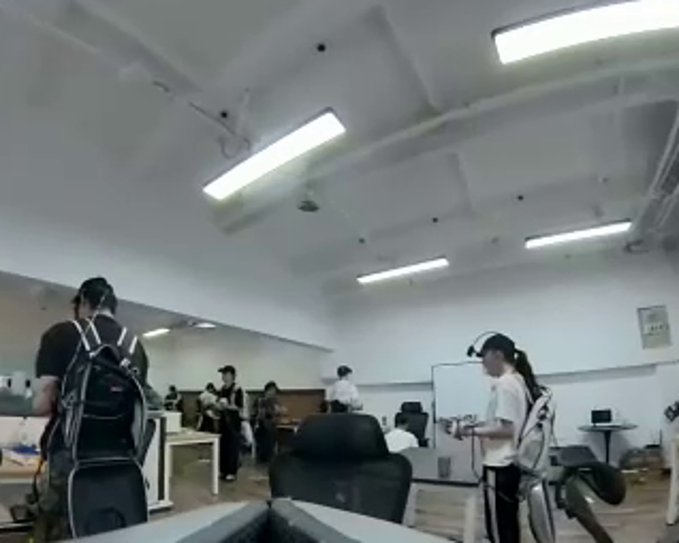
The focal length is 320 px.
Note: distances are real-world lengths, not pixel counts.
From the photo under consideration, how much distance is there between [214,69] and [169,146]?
3.488 feet

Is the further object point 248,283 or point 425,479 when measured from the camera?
point 248,283

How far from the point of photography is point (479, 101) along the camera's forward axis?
9.039 ft

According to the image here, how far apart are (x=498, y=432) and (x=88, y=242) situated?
148.44 inches

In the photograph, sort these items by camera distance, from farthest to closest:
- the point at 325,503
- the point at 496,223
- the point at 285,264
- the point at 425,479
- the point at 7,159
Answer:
the point at 285,264, the point at 496,223, the point at 7,159, the point at 425,479, the point at 325,503

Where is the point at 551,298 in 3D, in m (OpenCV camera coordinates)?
(3.283, 0.287, 4.737)

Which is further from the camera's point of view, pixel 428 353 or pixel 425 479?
pixel 428 353

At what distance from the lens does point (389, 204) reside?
4.315 meters

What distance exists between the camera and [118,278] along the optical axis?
9.381 ft

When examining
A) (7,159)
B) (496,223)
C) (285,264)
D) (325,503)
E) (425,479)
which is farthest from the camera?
(285,264)

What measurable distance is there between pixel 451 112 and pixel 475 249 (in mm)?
2861

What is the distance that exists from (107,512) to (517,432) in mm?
2054

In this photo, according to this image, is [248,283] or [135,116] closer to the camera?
[135,116]

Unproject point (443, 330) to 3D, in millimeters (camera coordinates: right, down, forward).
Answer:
(1765, 941, 5410)

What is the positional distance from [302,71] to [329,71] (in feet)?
0.754

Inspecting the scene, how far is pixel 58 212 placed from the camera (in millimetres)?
2459

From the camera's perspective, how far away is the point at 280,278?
5344 mm

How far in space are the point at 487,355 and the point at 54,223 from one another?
12.466 ft

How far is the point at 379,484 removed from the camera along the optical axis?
100.9 centimetres

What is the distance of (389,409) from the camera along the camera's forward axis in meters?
5.416

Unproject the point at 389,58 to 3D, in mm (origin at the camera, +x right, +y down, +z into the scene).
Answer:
(462, -1759, 2584)

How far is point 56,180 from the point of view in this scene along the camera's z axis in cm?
250.4

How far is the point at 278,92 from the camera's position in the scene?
2808 millimetres
